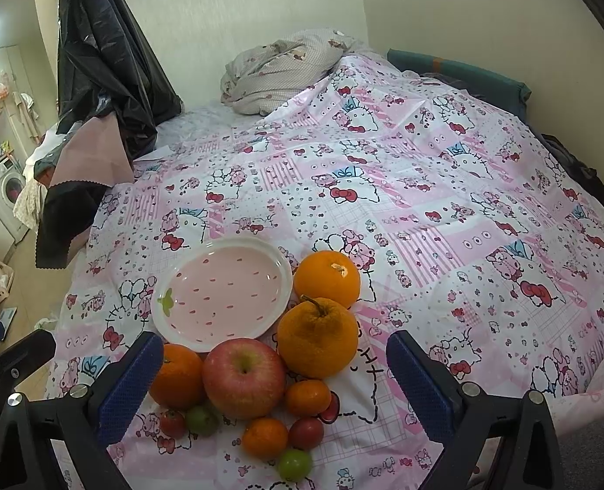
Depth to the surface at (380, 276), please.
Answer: roughly 0.359 metres
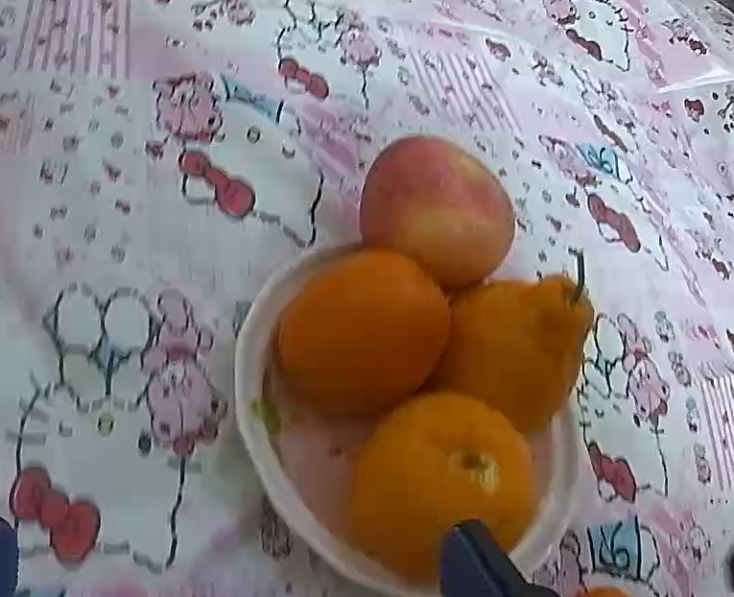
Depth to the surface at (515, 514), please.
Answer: roughly 0.223 metres
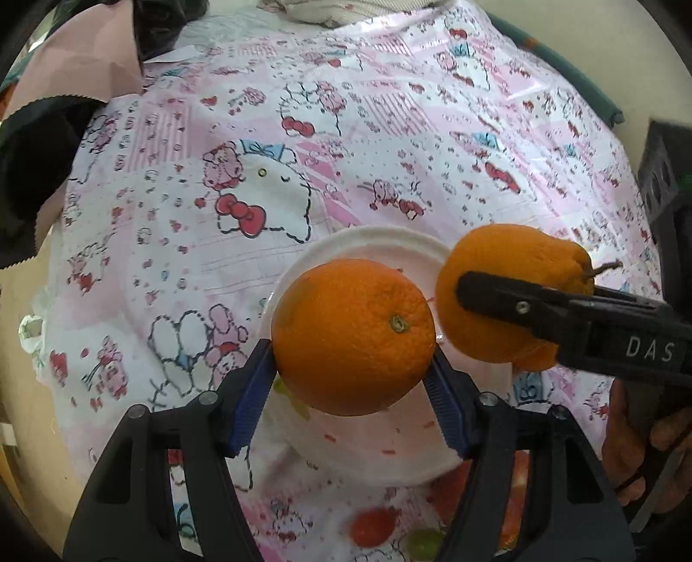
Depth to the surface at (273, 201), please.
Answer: roughly 0.230 metres
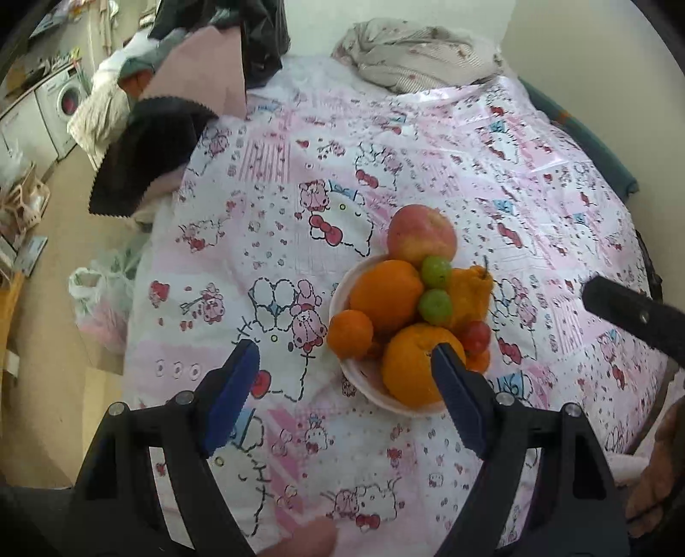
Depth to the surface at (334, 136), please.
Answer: roughly 0.480 metres
